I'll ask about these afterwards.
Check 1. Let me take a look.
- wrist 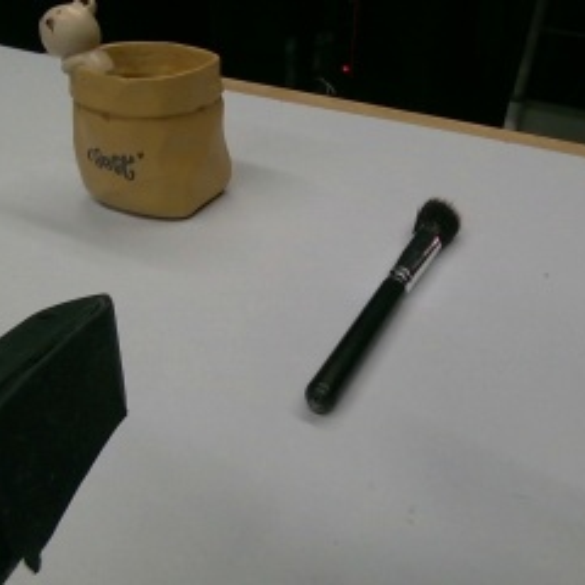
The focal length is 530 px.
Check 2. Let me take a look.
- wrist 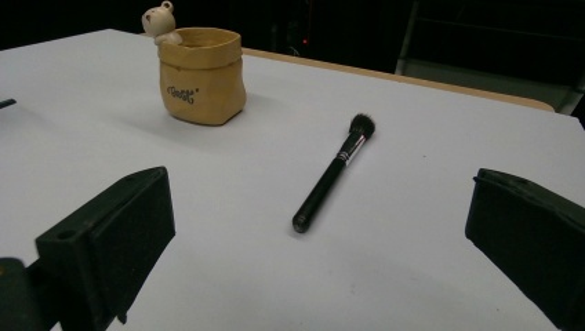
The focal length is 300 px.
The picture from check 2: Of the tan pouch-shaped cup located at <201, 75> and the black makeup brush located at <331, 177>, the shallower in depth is the black makeup brush.
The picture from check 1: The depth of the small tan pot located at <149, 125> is 0.26 metres.
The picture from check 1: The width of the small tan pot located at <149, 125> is 0.08 metres.
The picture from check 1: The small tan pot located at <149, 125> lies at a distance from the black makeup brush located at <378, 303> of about 0.14 metres.
